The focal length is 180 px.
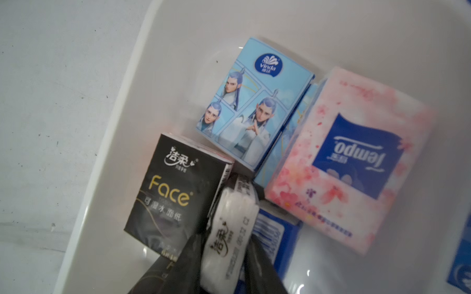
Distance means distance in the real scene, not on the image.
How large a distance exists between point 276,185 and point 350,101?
54mm

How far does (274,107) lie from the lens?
11.6 cm

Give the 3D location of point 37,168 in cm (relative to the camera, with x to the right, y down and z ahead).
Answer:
(-20.3, 2.1, 16.4)

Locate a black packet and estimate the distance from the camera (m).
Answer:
(169, 194), 0.101 m

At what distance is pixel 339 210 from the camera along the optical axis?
0.294 feet

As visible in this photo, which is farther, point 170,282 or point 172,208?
point 172,208

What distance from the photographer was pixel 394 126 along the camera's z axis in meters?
0.09

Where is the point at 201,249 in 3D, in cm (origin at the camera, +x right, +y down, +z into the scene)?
(-1.7, 4.7, 8.6)

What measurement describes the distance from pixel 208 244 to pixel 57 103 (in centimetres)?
20.7

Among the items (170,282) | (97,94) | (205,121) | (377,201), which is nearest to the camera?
(170,282)

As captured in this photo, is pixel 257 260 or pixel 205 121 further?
pixel 205 121

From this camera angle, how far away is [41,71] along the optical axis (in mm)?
169

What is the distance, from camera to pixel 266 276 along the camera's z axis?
6.8 cm

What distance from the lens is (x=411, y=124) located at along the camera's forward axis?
8.8cm

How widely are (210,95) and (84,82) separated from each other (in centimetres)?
13.1

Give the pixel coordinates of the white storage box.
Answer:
(130, 82)

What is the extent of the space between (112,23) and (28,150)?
0.492ft

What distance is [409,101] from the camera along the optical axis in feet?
0.29

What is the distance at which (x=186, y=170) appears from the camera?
101 millimetres
